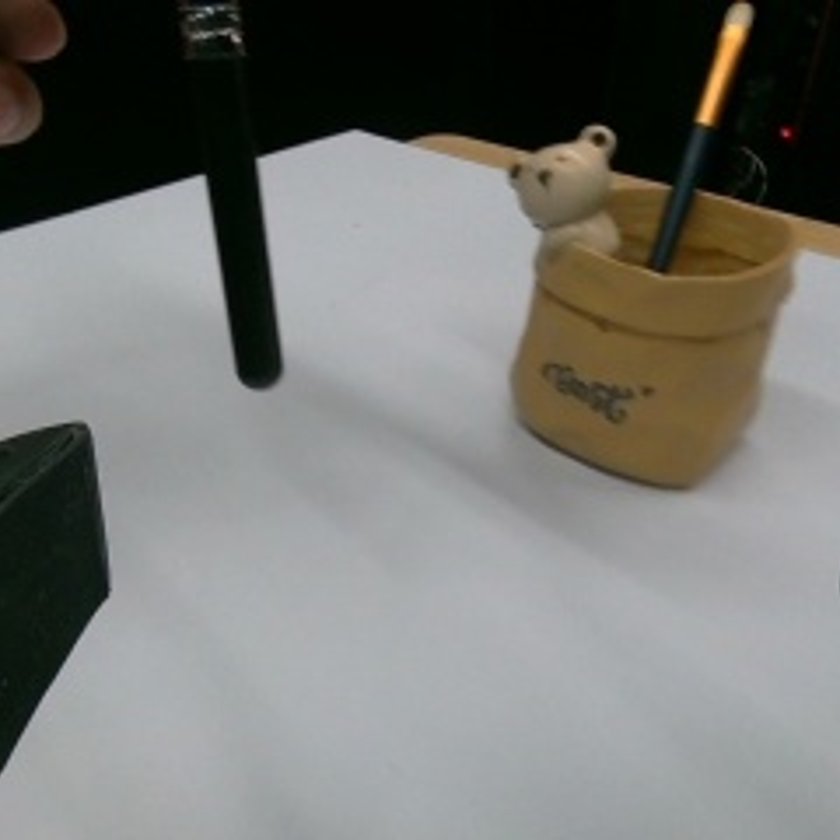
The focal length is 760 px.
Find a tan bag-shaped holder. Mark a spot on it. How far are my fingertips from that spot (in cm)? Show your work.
Where the fingertips would meet: at (464, 463), depth ≈ 11.2 cm
Tan bag-shaped holder: at (635, 379), depth ≈ 23.0 cm
Ahead = object depth − fingertip depth = 23.0 − 11.2 = 11.8 cm
Right of the fingertips ≈ 6.1 cm
Down from the fingertips ≈ -1.8 cm
Total distance = √(ahead² + right² + down²) = √(11.8² + 6.1² + (-1.8)²) = 13.4 cm
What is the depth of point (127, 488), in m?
0.266
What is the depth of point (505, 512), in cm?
24.6
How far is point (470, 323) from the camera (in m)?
0.352
